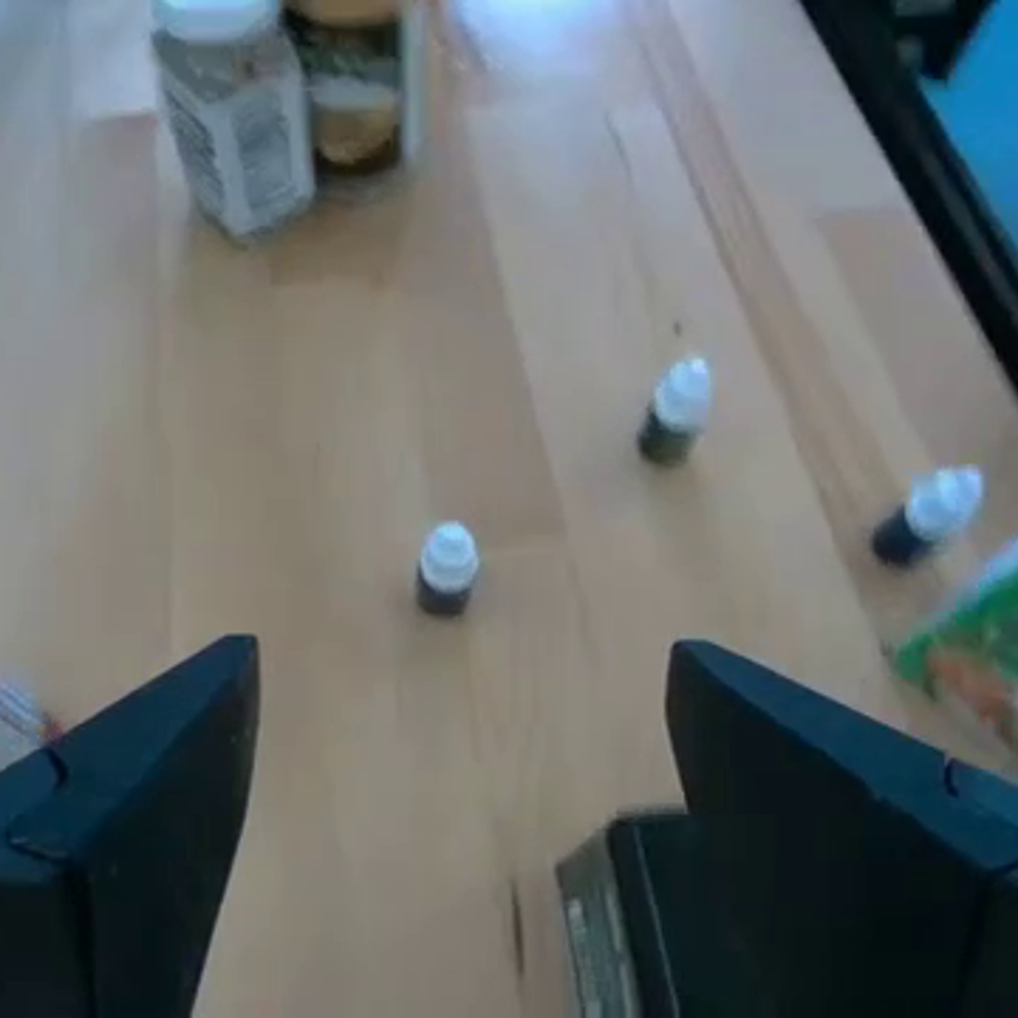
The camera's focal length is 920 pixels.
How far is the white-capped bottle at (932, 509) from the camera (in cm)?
31.6
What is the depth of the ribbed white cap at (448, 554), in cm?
29.8
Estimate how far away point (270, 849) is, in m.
0.280
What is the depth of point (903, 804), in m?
0.066
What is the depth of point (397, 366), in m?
0.363
